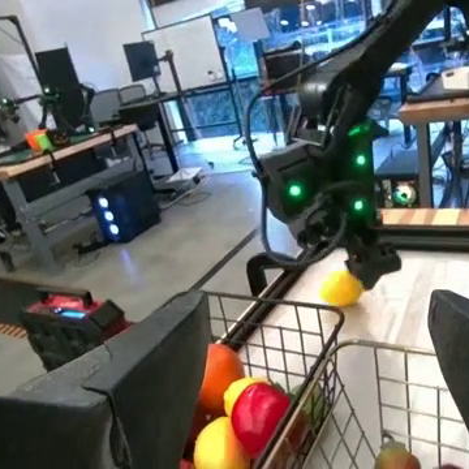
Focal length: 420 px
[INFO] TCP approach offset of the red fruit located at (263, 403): 8.4 inches
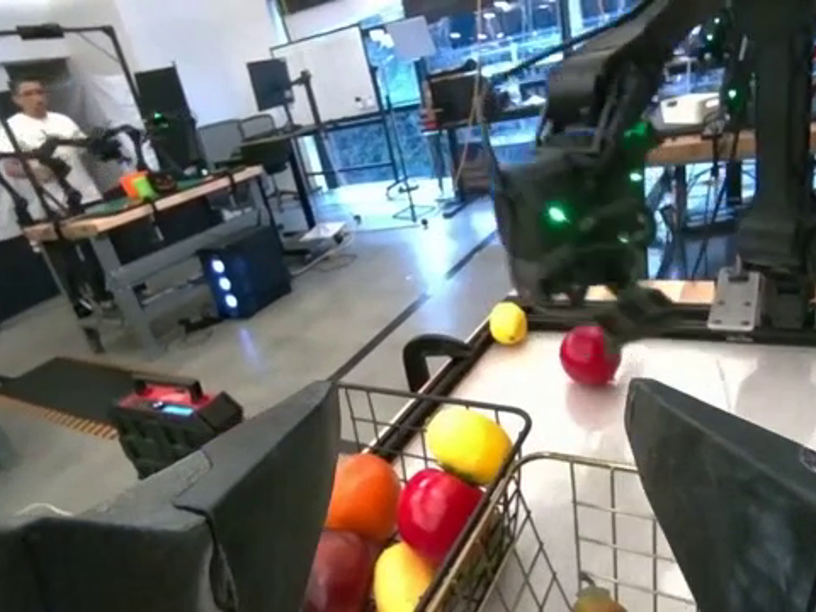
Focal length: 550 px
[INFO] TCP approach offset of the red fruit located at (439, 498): 9.0 inches
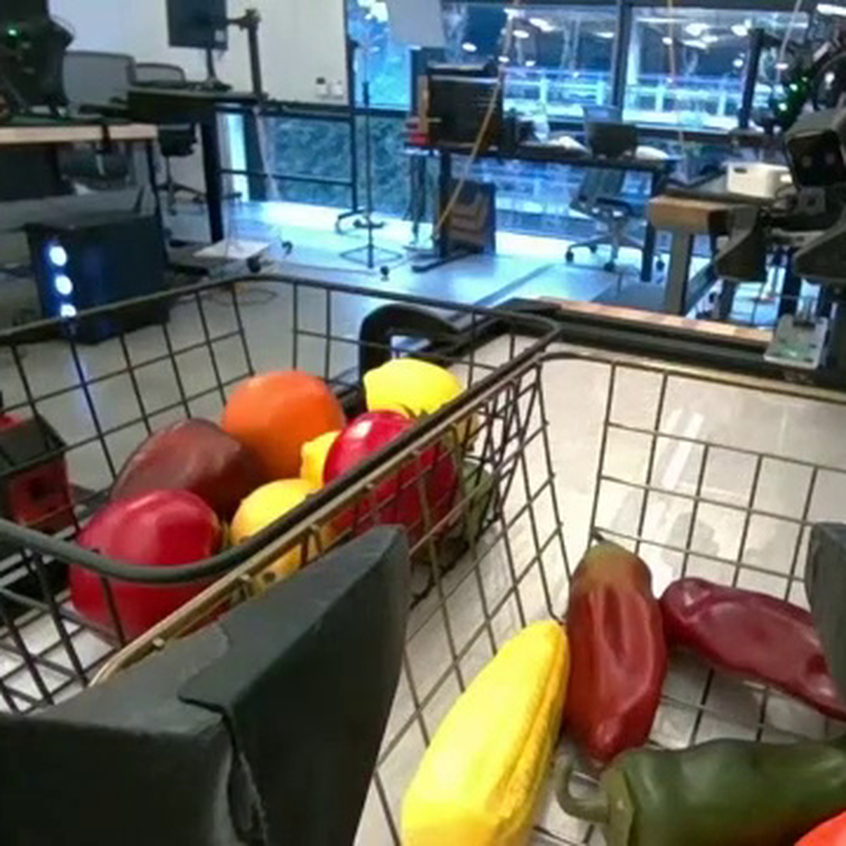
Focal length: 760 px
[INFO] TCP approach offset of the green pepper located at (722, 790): 3.8 inches
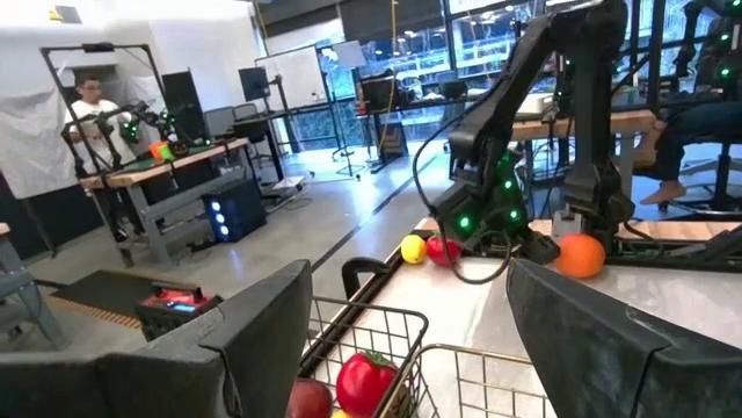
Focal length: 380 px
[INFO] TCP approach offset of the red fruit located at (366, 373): 8.3 inches
